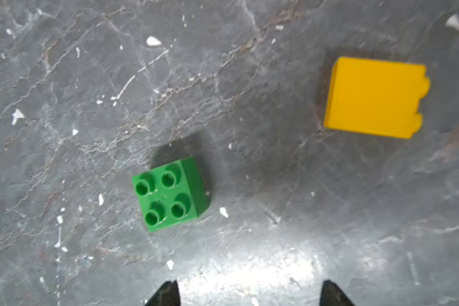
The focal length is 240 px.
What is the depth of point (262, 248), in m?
0.145
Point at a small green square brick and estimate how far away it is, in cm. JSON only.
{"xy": [169, 194], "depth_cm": 12.7}
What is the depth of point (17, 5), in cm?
15.6
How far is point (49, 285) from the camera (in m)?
0.175
